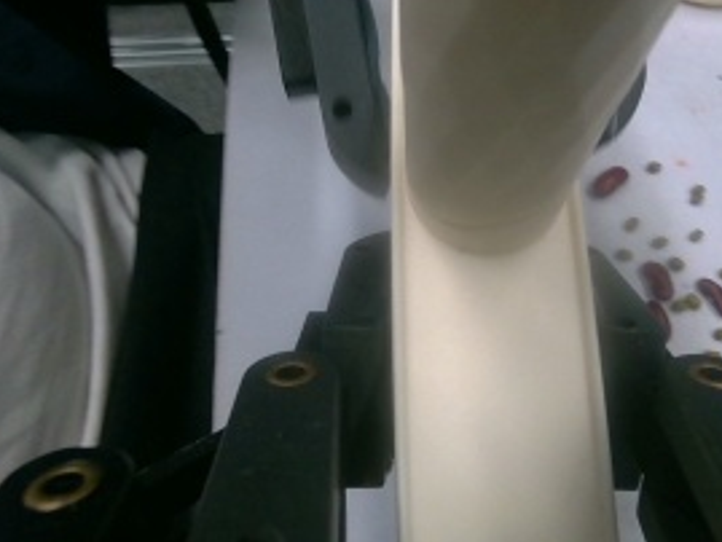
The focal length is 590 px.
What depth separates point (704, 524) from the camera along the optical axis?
5.8 cm

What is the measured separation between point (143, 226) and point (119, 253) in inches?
0.53

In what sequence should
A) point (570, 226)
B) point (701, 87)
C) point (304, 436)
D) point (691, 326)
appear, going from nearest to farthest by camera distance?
point (304, 436), point (570, 226), point (691, 326), point (701, 87)

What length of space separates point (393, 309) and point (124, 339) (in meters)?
0.156

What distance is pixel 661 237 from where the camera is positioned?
0.673 feet

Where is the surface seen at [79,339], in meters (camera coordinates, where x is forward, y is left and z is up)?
(0.209, 0.095, -0.023)

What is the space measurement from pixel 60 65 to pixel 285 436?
0.790 ft

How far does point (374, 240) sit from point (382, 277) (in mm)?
17

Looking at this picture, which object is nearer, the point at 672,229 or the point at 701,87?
the point at 672,229

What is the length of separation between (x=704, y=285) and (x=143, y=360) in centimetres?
19.5

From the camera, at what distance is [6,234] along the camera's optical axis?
207mm

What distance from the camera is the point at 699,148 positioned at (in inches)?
9.01

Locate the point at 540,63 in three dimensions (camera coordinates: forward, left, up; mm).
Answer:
(58, -18, 21)

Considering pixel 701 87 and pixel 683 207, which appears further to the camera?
pixel 701 87

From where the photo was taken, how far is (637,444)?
74 mm

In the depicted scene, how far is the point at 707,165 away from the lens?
0.224m

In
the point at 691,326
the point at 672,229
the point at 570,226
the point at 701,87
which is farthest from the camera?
the point at 701,87

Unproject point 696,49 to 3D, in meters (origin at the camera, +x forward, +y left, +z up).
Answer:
(0.262, -0.161, 0.106)

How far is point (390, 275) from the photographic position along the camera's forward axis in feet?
0.284

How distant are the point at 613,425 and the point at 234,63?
24.1cm

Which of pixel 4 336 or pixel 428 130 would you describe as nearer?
pixel 428 130

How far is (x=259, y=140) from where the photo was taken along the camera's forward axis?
0.240 m

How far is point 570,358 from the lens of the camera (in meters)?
0.076
